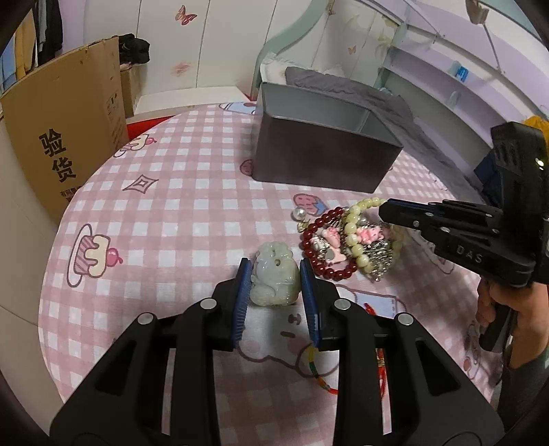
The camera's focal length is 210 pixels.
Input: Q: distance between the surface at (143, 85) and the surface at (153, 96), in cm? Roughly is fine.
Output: Approximately 11 cm.
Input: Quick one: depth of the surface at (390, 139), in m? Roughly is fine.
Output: Approximately 0.19 m.
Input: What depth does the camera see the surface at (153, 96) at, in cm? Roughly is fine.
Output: Approximately 95 cm.
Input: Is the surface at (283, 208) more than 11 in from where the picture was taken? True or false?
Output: False.
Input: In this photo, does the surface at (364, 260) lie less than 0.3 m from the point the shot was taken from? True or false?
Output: True.
